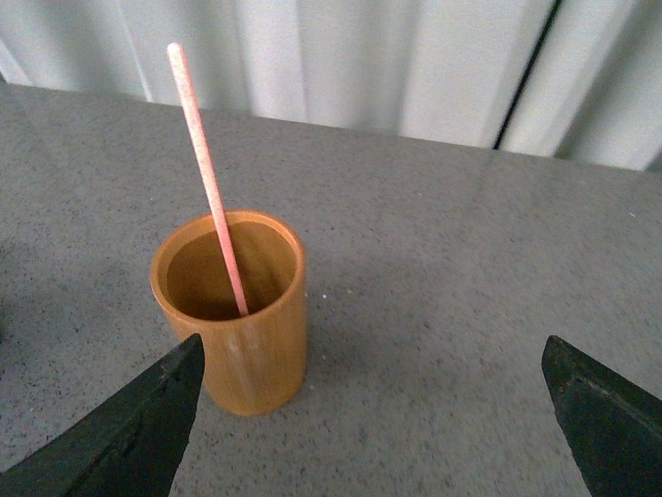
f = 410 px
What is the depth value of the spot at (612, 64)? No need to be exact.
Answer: About 43 cm from the camera.
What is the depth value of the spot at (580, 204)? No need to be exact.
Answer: About 44 cm from the camera.
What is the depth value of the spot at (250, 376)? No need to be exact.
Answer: About 23 cm from the camera.
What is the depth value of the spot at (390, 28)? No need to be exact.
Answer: About 44 cm from the camera.
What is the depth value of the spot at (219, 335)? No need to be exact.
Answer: About 19 cm from the camera.
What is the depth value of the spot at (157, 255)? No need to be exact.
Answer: About 22 cm from the camera.
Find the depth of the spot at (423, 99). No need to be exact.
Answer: About 47 cm.
